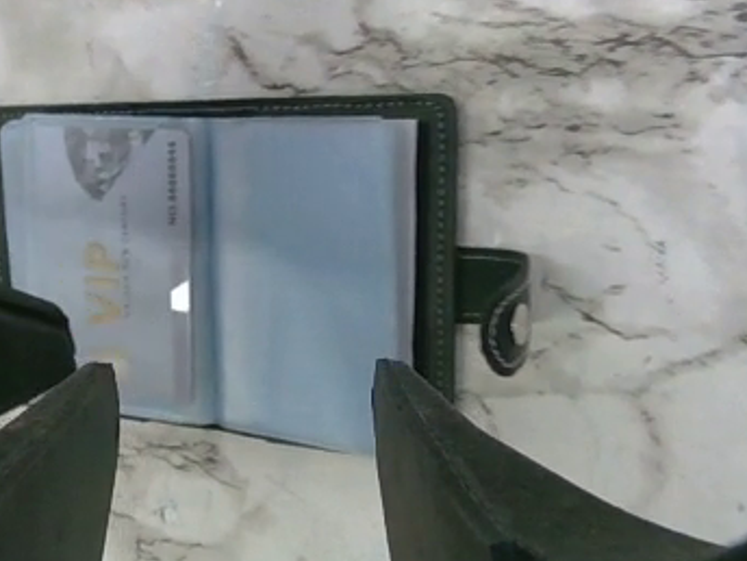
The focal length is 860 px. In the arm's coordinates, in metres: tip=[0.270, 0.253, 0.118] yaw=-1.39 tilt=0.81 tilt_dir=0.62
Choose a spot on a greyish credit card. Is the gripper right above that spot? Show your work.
Greyish credit card: pixel (94, 188)
Going straight down, the gripper lands at: (385, 294)
Error right in the picture ≈ -0.095 m
Error up in the picture ≈ 0.025 m
Picture right, in the arm's axes = (cos(yaw), sin(yaw)) = (cos(-1.39), sin(-1.39)) = (0.180, -0.984)
Picture up, in the arm's axes = (-sin(yaw), cos(yaw)) = (0.984, 0.180)
Move = error right * picture right + error up * picture up = -0.095 * (0.180, -0.984) + 0.025 * (0.984, 0.180) = (0.007, 0.098) m
Target = tip + move = (0.270, 0.253) + (0.007, 0.098) = (0.277, 0.351) m
Length of the move = sqrt(0.007^2 + 0.098^2) = 0.098 m
Lined up (within 0.02 m)? 0.098 >= 0.02, so no
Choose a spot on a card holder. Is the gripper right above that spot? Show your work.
Card holder: pixel (467, 285)
Going straight down, the gripper lands at: (385, 294)
Error right in the picture ≈ 0.018 m
Error up in the picture ≈ 0.001 m
Picture right, in the arm's axes = (cos(yaw), sin(yaw)) = (cos(-1.39), sin(-1.39)) = (0.180, -0.984)
Picture up, in the arm's axes = (-sin(yaw), cos(yaw)) = (0.984, 0.180)
Move = error right * picture right + error up * picture up = 0.018 * (0.180, -0.984) + 0.001 * (0.984, 0.180) = (0.004, -0.018) m
Target = tip + move = (0.270, 0.253) + (0.004, -0.018) = (0.274, 0.235) m
Length of the move = sqrt(0.004^2 + (-0.018)^2) = 0.018 m
Lined up (within 0.02 m)? 0.018 < 0.02, so yes
